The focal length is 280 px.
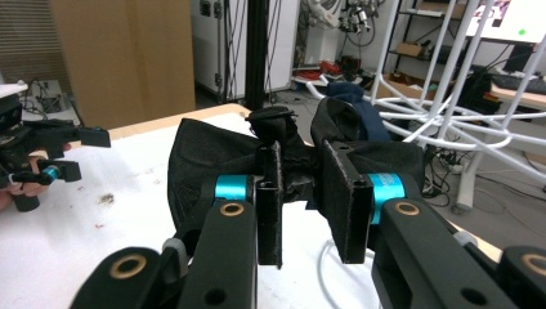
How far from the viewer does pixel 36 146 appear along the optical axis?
1.159 feet

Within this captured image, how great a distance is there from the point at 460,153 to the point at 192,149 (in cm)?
222.6

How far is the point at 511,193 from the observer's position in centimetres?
161.6

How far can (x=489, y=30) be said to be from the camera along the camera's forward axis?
1.294 m

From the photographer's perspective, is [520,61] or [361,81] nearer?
[520,61]

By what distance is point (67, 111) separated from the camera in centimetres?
187.2

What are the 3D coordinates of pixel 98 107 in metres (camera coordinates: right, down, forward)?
(-1.096, -0.290, 1.745)

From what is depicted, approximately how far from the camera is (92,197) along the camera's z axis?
404mm

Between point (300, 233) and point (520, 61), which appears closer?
point (300, 233)

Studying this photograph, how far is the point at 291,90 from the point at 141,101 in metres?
1.554

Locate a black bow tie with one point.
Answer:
[211, 155]

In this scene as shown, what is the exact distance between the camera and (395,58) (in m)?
3.022

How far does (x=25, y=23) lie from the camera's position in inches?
69.84

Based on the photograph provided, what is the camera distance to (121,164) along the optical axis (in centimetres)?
48.3

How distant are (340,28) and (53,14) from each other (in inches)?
89.93

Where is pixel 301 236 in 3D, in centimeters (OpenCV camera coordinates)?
(3.8, 11.0, 37.4)

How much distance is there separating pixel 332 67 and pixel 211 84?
1.258 meters

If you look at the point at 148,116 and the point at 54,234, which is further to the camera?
the point at 148,116
